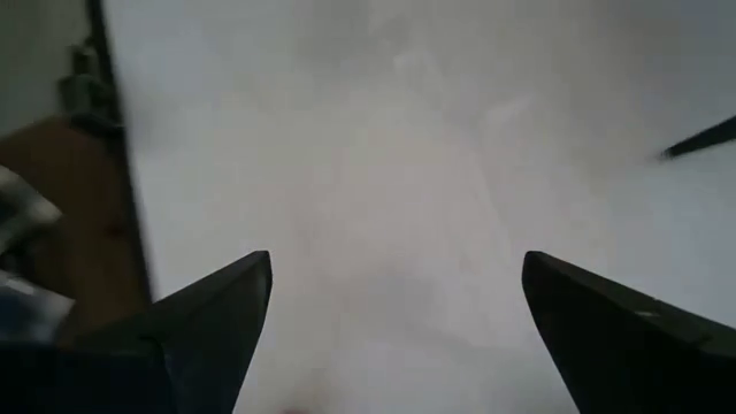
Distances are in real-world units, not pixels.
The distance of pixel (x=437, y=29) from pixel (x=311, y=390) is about 15.2 inches.
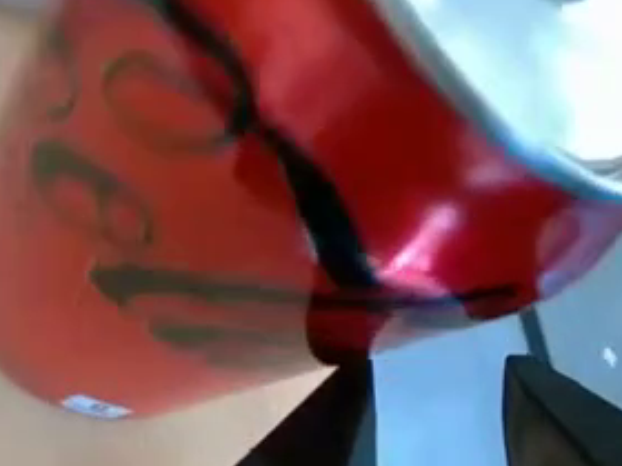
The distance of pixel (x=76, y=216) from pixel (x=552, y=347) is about 66.2 inches.
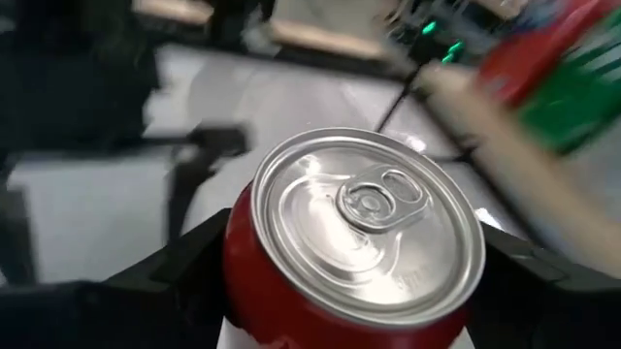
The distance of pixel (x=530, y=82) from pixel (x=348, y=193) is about 11.5 inches.
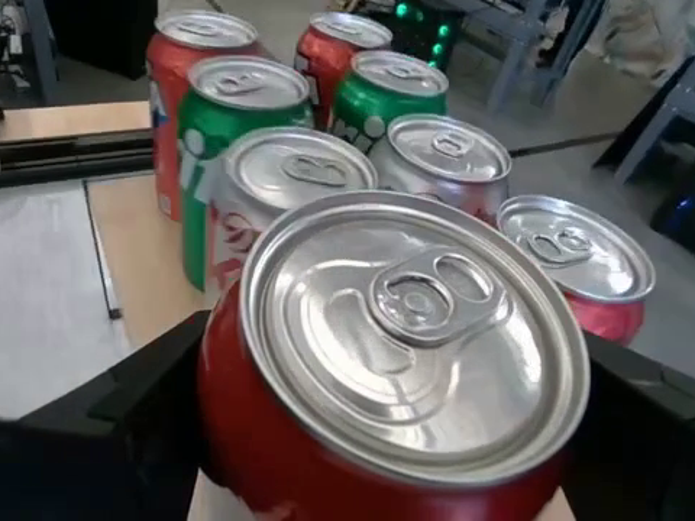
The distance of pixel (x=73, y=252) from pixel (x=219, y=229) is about 15.0 inches.
